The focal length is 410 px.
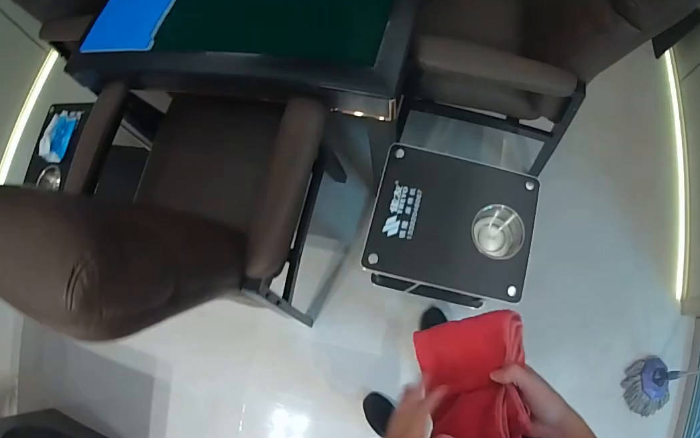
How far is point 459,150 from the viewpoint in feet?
4.975

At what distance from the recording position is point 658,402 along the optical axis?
4.064 feet

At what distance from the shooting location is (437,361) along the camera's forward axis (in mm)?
503

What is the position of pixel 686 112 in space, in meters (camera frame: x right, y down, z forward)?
(1.691, -0.583, 1.522)

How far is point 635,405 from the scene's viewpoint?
1278mm

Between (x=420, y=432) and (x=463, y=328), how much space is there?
139 mm

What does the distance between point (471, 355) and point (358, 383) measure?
1010 millimetres

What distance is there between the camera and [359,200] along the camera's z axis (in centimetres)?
152.5

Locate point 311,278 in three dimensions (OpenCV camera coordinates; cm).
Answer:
(-14.2, 21.8, 150.0)

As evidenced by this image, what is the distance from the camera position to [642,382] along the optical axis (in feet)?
4.161

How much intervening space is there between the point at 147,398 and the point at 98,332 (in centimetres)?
131.0

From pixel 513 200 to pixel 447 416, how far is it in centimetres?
66.4

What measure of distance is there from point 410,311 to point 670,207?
131.5 cm

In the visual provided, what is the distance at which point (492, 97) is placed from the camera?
111.0 cm

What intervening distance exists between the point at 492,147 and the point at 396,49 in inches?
34.96

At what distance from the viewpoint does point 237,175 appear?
119.2 centimetres

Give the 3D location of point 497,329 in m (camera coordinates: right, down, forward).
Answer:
(0.169, 0.126, 0.440)

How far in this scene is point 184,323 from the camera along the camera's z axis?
1.404m
